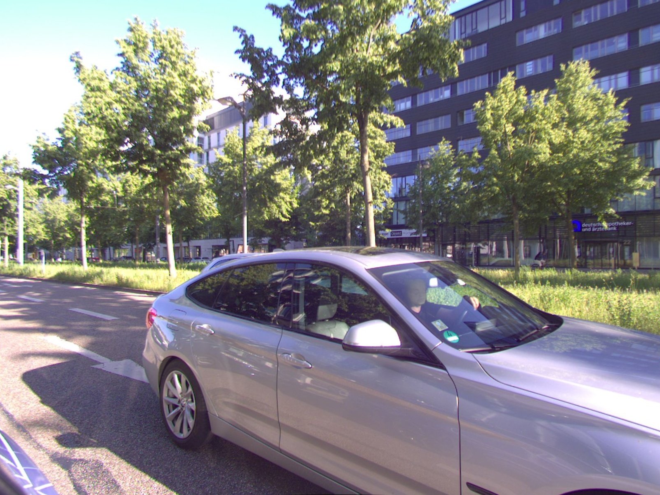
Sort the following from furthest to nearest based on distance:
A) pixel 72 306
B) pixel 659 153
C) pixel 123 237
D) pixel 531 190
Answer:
pixel 123 237 > pixel 659 153 > pixel 531 190 > pixel 72 306

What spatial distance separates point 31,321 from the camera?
9.66m

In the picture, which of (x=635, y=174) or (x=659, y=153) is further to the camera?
(x=659, y=153)

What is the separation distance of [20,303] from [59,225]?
60.4 metres

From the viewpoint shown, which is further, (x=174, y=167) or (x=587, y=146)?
(x=587, y=146)

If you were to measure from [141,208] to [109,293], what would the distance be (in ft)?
93.9

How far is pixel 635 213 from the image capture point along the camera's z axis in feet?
116

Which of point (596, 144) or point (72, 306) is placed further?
point (596, 144)

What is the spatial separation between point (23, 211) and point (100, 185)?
19.3 m

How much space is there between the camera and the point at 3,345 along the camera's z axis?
279 inches

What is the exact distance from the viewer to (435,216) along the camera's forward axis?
106 feet

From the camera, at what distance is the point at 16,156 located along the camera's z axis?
37.5 meters

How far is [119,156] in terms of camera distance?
16.4 m

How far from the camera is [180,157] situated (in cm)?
1547

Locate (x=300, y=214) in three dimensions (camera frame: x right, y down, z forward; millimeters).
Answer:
(-3252, -3479, 45224)

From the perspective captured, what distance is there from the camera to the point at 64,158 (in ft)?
75.3

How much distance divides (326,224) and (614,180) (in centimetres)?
2176

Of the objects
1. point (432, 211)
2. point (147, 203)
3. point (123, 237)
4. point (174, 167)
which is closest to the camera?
point (174, 167)

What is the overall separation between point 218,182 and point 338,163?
35.7 feet

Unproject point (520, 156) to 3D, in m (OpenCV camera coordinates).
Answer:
(8.07, -3.75, 17.28)

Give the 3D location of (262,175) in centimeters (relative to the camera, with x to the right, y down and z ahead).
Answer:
(-486, -497, 2955)

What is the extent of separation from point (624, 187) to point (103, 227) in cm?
5250

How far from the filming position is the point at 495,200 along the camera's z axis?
18.6 meters
